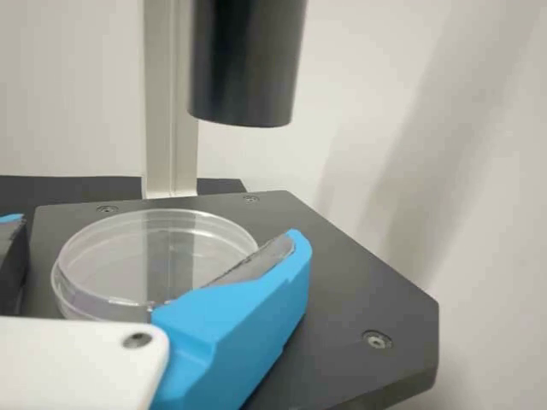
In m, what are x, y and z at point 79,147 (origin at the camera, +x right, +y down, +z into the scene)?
(-0.380, -0.112, 0.736)

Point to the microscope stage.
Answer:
[342,290]

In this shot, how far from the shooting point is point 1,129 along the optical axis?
0.71m

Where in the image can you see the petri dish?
[153,256]

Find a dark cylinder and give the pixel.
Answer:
(247, 61)

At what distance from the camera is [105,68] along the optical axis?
0.71 metres

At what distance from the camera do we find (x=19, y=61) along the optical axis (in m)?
0.67

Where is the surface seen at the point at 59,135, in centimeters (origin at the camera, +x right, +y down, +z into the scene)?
(-42.3, -13.6, 74.3)

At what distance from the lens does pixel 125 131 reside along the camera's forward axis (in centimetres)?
77.2

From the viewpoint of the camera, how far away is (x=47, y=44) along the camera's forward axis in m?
0.67

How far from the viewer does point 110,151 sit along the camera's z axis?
28.95 inches

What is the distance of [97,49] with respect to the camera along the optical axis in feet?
2.26

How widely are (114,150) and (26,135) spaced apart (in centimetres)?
16.5

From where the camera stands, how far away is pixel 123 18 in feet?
2.22

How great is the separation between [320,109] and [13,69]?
1.919ft
